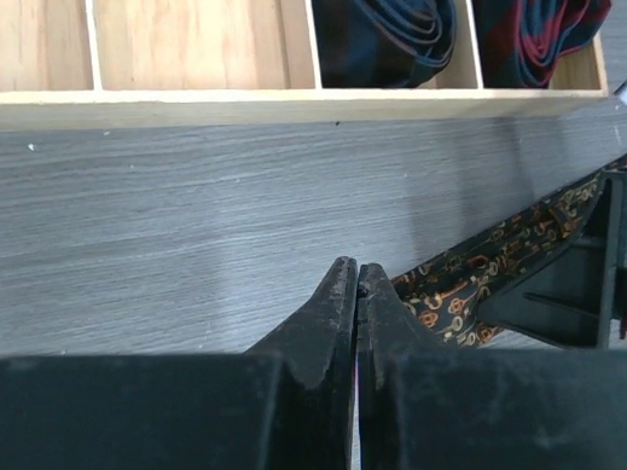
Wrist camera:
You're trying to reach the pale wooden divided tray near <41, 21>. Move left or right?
left
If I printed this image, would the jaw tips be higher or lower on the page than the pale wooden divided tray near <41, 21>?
lower
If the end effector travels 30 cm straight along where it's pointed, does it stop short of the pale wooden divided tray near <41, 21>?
no
